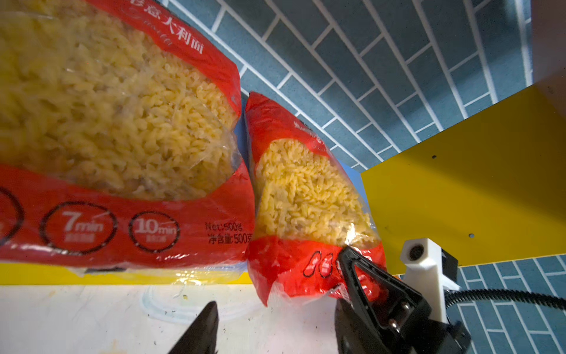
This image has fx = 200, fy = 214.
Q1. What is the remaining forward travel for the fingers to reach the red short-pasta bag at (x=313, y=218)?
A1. 3 inches

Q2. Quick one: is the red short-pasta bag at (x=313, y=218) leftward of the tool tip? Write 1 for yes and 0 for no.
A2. 0

